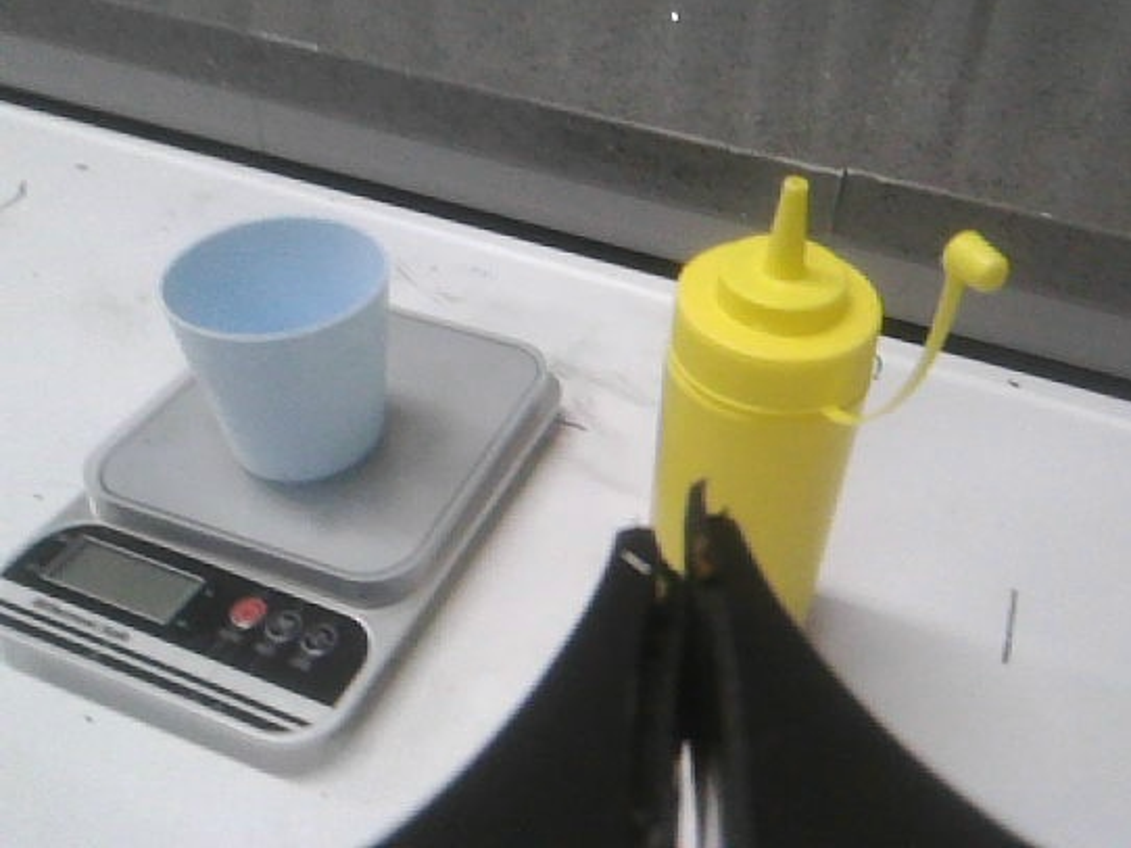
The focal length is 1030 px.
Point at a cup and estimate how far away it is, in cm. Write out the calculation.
Pixel: (276, 303)
Endpoints: (275, 218), (275, 481)
Size in pixels = 481 - 218 = 263 px
Real size ≈ 9.8 cm
Distance = focal length * real size / size in pixels = 1030 * 9.8 / 263 = 38.4 cm
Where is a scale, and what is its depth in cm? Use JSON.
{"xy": [224, 606], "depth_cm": 36.6}
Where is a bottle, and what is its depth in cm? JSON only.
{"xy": [777, 324], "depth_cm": 28.7}
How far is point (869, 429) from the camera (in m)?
0.500
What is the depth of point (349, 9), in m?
0.627
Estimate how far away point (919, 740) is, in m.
0.370
